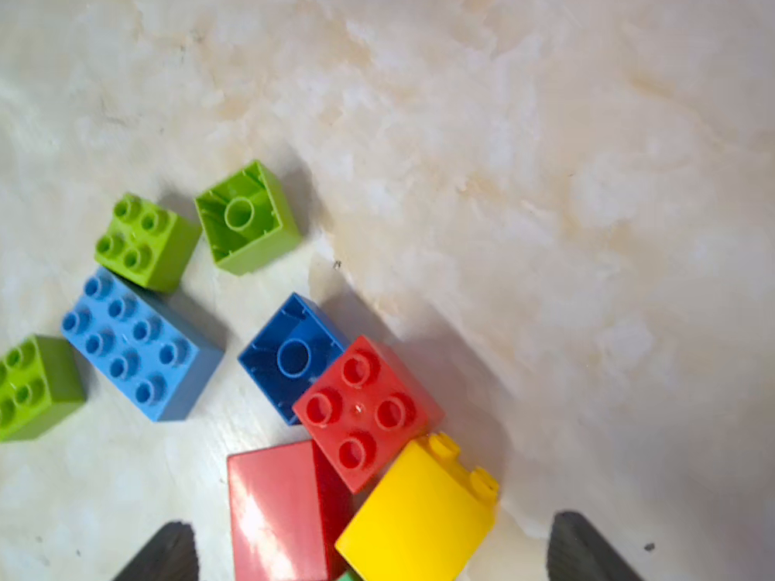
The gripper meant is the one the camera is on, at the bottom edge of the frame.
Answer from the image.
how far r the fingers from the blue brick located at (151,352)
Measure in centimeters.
about 14.3 cm
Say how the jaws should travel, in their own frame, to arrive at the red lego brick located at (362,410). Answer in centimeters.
left 0.4 cm / down 2.4 cm / forward 6.0 cm
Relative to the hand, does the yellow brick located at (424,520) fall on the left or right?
right
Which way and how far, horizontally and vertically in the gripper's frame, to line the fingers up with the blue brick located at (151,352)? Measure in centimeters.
left 8.9 cm / down 3.8 cm
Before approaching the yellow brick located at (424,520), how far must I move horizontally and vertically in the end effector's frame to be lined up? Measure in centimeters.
right 1.5 cm / down 4.6 cm
